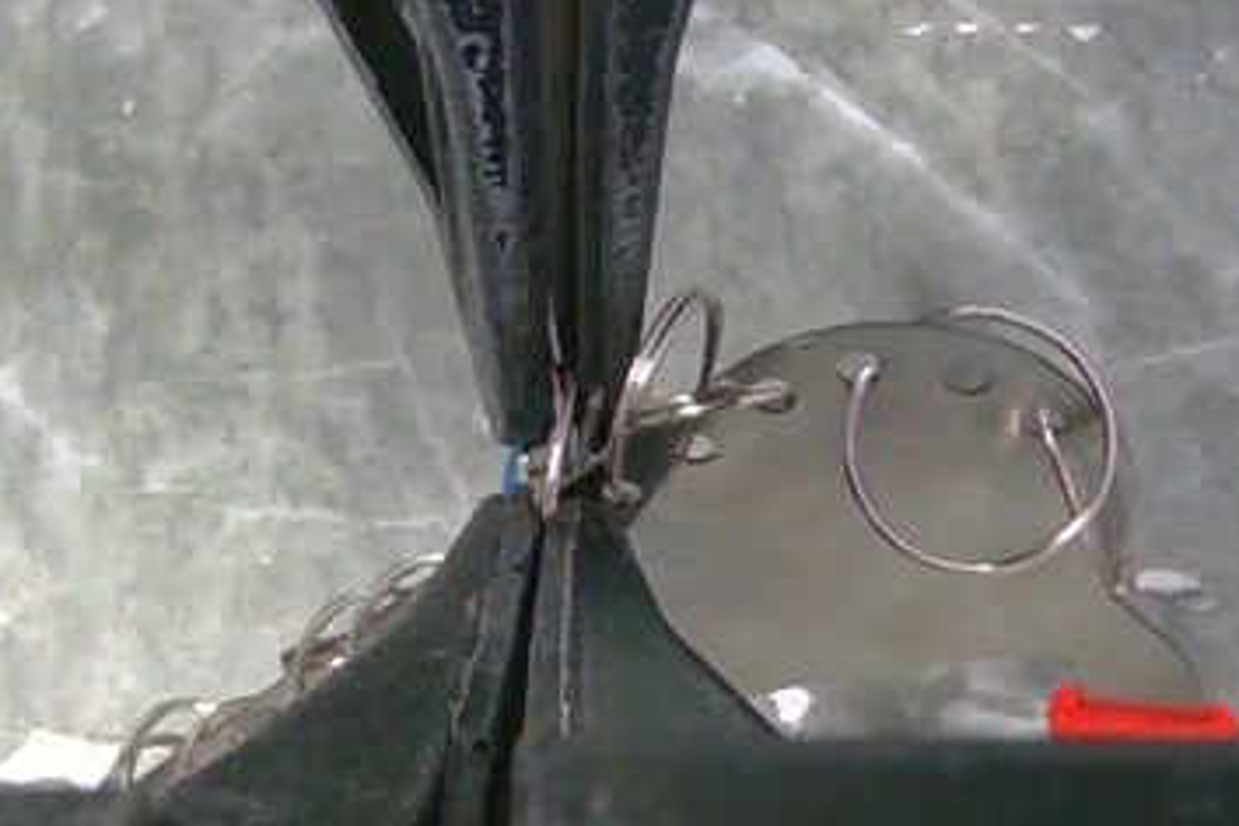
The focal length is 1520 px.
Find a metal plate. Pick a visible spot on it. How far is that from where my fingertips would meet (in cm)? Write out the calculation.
Where the fingertips would meet: pixel (552, 538), depth ≈ 14.9 cm
Metal plate: pixel (806, 607), depth ≈ 23.7 cm
Ahead = object depth - fingertip depth = 23.7 - 14.9 = 8.8 cm
Right of the fingertips ≈ 3.6 cm
Down from the fingertips ≈ 2.2 cm
Distance = sqrt(ahead^2 + right^2 + down^2) = sqrt(8.8^2 + 3.6^2 + 2.2^2) = 9.8 cm
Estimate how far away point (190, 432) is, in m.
0.300
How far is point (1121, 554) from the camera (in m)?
0.227
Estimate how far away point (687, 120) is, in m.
0.291
